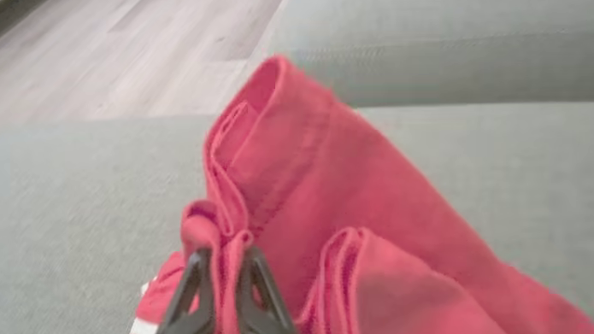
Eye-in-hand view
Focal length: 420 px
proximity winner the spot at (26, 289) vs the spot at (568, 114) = spot at (26, 289)
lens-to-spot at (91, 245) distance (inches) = 11
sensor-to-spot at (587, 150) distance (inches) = 11
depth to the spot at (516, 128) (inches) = 12
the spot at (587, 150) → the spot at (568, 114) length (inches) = 2
